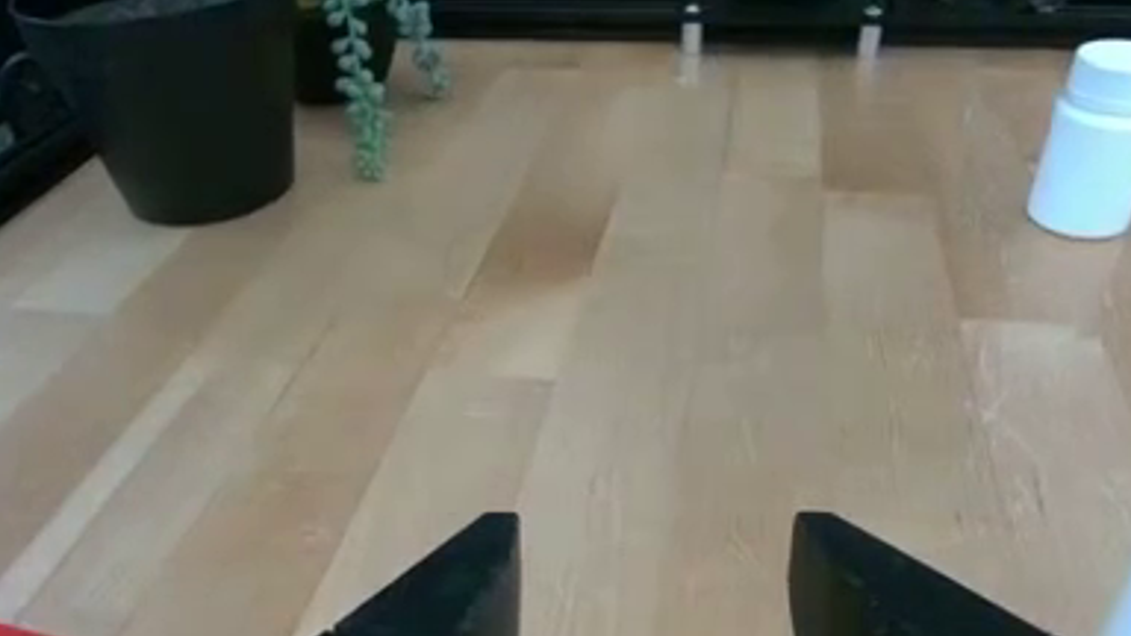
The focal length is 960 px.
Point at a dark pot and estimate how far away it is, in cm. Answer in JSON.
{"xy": [169, 78], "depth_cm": 38.2}
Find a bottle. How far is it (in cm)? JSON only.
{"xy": [1111, 104], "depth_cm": 35.5}
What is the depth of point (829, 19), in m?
0.56
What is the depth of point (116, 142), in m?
0.41
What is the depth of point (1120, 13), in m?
0.55
